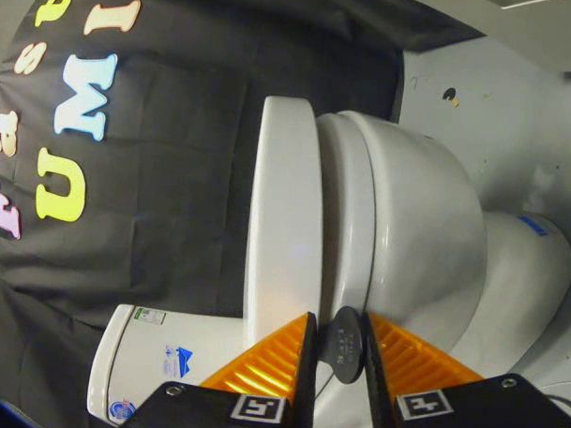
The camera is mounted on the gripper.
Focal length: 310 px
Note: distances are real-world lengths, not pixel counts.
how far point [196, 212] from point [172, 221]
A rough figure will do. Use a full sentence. The segment joining point [196, 212] and point [172, 221] has a length of 4 in.
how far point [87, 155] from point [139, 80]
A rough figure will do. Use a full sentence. The segment joining point [87, 155] and point [139, 80] has a length of 15 in.
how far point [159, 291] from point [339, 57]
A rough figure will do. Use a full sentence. The segment joining point [159, 291] and point [339, 57] has a length of 46 in.
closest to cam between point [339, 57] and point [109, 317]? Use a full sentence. The nearer to the camera, of point [339, 57] and point [109, 317], is point [339, 57].
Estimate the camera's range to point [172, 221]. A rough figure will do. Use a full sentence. The camera sees point [172, 221] at a depth of 41 in.
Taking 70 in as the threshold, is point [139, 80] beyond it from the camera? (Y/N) N
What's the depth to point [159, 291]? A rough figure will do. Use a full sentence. The distance from the camera to point [159, 291] is 43 in.
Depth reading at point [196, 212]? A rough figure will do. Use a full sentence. The range from the camera to point [196, 212] is 40 in.
